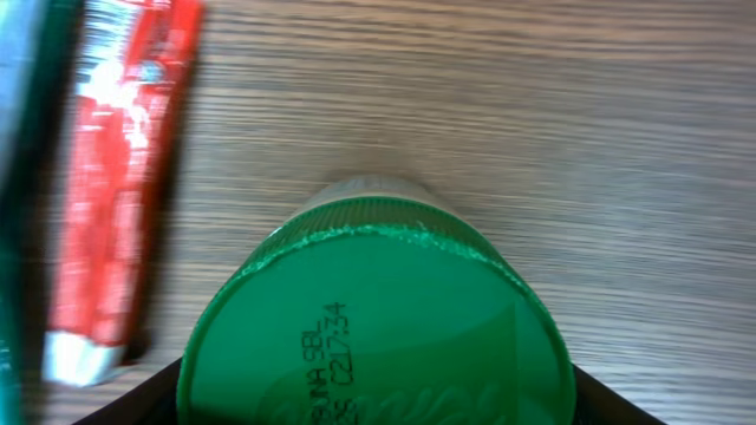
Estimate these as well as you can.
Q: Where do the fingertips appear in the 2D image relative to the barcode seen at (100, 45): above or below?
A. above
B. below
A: B.
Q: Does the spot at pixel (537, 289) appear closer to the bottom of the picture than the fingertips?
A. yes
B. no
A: B.
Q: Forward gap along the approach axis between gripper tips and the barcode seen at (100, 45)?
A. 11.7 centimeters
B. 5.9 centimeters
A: B.
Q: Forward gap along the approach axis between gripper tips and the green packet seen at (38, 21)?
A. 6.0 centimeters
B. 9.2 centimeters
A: A.
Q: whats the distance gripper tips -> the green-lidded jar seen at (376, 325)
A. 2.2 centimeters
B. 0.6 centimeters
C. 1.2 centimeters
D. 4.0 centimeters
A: D.
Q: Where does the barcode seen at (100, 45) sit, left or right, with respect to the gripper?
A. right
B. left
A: B.
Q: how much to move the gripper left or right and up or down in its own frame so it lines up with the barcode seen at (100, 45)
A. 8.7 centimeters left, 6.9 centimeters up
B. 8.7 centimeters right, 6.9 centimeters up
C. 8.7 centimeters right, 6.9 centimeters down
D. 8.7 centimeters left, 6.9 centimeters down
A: A.
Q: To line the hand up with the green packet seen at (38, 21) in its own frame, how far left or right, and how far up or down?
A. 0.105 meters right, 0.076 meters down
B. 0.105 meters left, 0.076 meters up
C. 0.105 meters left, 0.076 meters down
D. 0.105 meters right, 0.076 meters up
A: B.
